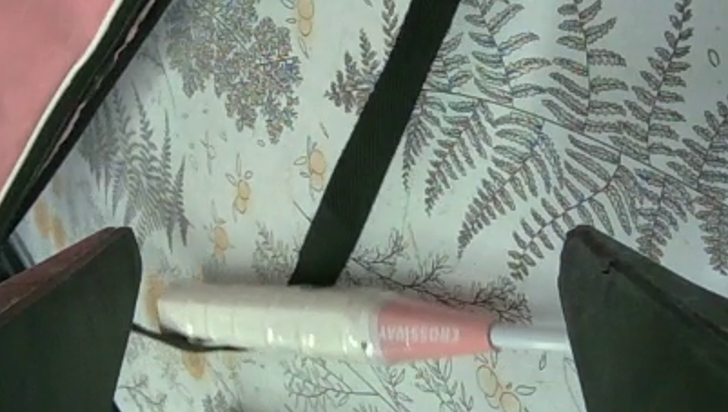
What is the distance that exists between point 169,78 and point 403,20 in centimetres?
18.0

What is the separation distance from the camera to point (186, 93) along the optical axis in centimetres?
38.3

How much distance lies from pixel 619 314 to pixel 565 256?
32mm

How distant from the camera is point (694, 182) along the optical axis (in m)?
0.186

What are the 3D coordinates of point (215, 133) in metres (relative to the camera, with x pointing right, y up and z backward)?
(-0.070, 0.035, -0.367)

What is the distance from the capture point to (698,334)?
0.302ft

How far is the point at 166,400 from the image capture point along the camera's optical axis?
0.467 meters

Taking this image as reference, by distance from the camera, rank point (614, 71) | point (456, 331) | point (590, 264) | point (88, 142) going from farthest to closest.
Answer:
point (88, 142)
point (456, 331)
point (614, 71)
point (590, 264)

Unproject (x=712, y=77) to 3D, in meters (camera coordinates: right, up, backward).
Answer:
(0.079, 0.030, -0.178)

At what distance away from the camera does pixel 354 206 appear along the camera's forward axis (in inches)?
11.45

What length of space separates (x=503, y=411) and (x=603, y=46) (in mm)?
118

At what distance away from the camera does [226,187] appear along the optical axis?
0.367 m

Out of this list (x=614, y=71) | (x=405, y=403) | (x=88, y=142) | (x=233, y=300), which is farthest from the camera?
(x=88, y=142)

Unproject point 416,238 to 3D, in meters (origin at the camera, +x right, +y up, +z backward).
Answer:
(0.018, -0.010, -0.268)

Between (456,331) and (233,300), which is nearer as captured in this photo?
(456,331)

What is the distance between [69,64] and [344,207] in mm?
114

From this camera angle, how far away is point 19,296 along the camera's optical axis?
0.343 feet

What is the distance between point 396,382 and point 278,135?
0.358ft

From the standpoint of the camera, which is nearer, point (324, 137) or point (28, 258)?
point (324, 137)

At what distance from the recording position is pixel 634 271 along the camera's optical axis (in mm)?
115

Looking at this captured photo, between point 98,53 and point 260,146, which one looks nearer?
point 98,53

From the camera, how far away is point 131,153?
0.450 m

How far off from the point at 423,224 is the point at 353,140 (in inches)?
1.74
